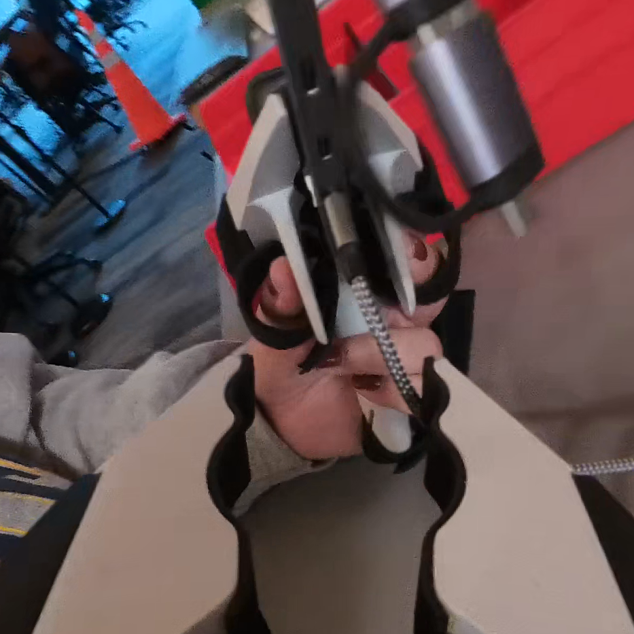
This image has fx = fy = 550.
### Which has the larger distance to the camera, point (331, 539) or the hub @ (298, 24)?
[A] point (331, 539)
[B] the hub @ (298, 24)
A

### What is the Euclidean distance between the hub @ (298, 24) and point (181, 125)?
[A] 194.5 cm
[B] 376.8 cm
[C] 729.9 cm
B

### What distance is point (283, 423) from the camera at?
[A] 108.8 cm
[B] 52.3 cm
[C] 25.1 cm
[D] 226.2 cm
C

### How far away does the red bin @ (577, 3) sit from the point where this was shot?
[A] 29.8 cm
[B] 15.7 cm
A

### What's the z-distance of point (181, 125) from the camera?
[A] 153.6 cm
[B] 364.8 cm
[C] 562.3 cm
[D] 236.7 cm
B

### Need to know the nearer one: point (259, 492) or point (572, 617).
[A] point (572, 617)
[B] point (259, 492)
A

